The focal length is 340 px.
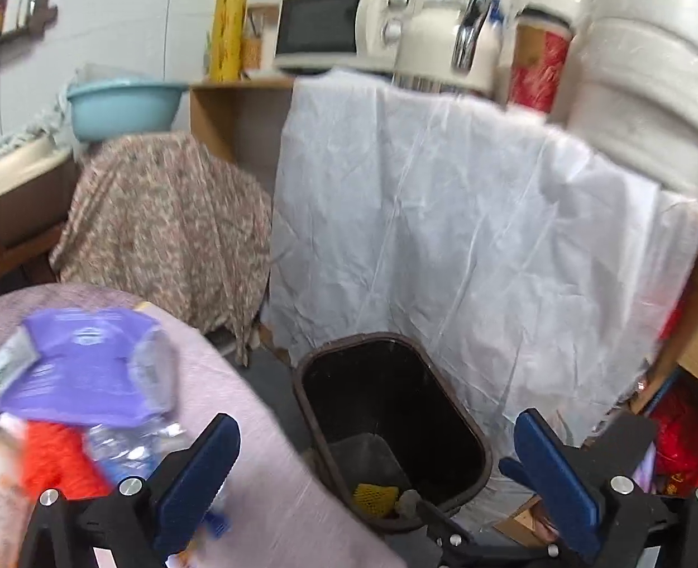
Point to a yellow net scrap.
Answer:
(376, 494)

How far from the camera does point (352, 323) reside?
0.672 m

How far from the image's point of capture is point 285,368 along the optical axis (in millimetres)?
1116

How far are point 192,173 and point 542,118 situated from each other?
71.1 cm

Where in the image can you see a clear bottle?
(124, 444)

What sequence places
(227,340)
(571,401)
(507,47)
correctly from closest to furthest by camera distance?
1. (571,401)
2. (507,47)
3. (227,340)

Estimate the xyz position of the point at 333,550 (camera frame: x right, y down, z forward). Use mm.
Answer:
(-14, 163, 165)

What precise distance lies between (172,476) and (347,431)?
26.27 inches

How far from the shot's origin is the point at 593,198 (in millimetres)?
313

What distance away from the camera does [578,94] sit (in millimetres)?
324

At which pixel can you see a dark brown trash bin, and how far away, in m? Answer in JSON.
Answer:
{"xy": [342, 365], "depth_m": 0.544}

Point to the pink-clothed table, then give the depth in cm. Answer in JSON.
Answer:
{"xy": [276, 528], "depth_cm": 17.4}

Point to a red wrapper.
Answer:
(52, 455)

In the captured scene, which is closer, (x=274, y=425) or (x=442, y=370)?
(x=274, y=425)

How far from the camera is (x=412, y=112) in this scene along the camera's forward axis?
46.4 cm

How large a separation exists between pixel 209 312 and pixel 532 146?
866 millimetres

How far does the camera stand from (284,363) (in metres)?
1.125

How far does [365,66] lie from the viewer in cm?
59.3

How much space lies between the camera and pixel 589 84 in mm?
293

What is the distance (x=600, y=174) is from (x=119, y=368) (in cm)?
50.8

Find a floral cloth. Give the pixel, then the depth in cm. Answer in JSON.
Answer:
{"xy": [170, 220], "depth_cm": 70.4}

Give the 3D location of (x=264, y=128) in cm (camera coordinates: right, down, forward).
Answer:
(-27.9, -50.8, 101.5)

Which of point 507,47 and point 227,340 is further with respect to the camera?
point 227,340
